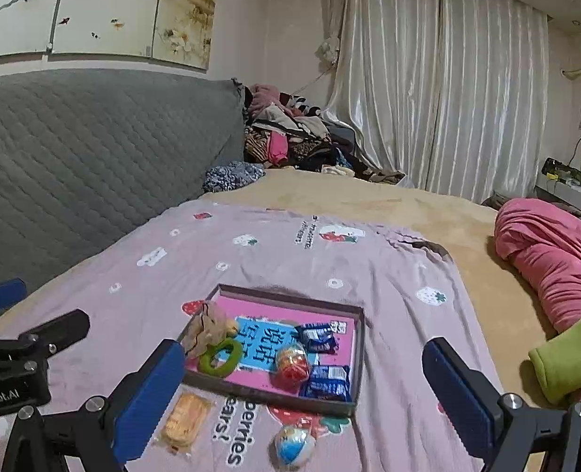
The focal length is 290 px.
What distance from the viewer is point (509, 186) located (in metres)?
2.336

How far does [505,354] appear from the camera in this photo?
1.418ft

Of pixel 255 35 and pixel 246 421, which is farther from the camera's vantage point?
pixel 255 35

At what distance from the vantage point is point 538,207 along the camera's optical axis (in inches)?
26.72

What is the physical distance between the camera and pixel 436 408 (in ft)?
1.112

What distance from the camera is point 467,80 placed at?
6.729 feet

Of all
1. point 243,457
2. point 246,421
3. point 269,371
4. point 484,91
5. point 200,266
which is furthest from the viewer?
point 484,91

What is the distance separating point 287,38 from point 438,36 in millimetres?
1462

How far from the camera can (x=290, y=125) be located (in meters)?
1.978

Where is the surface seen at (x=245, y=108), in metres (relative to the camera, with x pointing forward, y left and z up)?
(1.853, 0.320, 0.891)

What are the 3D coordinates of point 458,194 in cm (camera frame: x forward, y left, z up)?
(250.3, -166.2, 44.2)

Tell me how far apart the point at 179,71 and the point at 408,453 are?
6.144 ft

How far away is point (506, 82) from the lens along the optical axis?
193.4cm

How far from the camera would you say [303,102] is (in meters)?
2.567

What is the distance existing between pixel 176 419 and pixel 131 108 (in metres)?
1.035

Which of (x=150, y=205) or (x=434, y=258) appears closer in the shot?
(x=434, y=258)

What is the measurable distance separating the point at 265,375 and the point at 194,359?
12.1cm
